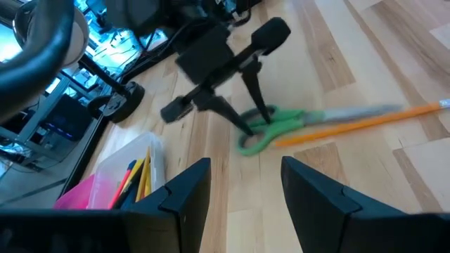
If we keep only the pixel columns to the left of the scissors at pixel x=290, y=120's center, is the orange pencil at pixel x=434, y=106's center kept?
No

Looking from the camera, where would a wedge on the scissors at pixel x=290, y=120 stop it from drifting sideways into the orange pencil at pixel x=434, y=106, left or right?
Right

